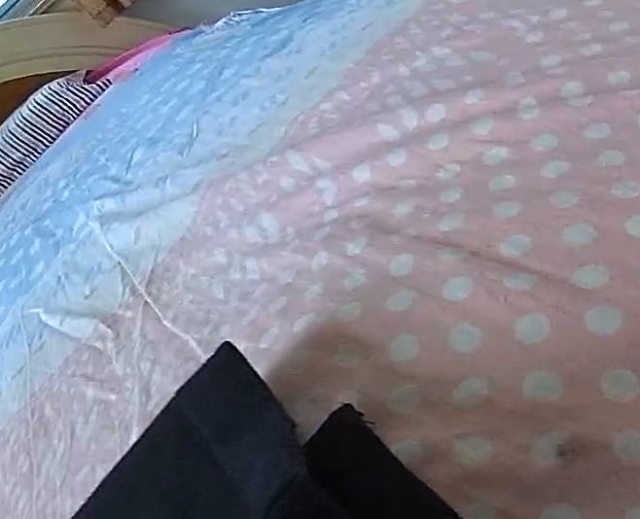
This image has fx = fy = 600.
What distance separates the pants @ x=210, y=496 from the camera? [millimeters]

Depth: 154 mm.

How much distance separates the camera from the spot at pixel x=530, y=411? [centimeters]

The camera is 14.6 cm from the spot at pixel x=530, y=411.

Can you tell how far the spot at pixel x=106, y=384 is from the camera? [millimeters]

Estimated at 320 mm.

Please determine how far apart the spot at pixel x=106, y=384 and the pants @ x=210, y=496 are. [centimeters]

That's roughly 19.0 cm.

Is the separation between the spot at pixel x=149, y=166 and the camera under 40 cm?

No

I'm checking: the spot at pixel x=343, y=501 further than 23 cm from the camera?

No

